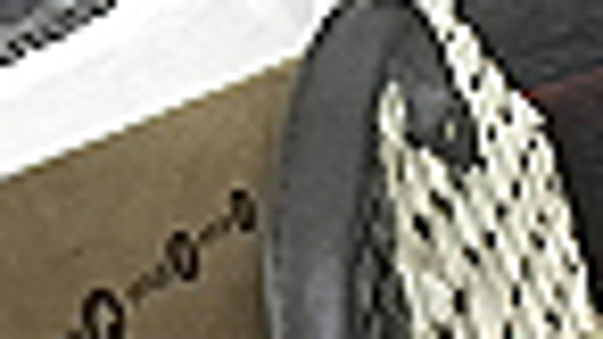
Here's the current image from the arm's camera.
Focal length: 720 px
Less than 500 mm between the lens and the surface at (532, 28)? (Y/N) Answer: N
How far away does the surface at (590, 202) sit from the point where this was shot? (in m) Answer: around 0.787 m
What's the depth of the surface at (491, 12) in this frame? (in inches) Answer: around 33.6 in
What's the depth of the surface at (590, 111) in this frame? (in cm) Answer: around 79.2 cm
